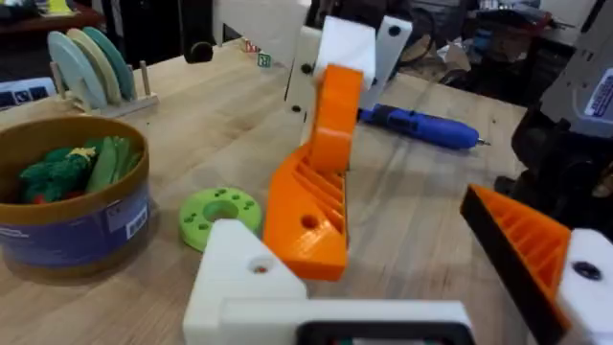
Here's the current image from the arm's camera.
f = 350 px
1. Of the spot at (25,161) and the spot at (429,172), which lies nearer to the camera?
the spot at (25,161)
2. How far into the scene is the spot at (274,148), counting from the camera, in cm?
53.7cm
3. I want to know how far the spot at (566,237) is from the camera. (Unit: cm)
12.6cm
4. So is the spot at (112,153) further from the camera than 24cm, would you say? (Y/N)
Y
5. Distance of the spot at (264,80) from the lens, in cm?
75.4cm
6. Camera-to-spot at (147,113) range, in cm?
56.9cm
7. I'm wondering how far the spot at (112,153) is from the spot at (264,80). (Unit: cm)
48.8cm
